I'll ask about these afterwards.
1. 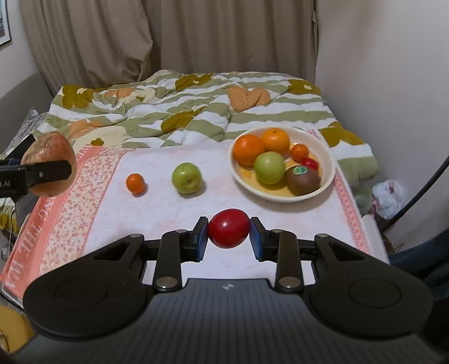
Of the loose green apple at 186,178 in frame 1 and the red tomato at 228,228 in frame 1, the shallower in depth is the red tomato.
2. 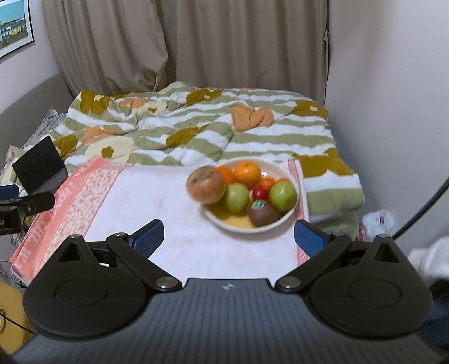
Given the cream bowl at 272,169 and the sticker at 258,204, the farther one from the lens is the cream bowl.
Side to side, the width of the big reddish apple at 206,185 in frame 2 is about 0.070 meters.
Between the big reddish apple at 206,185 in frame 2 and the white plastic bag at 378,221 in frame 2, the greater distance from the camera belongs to the white plastic bag.
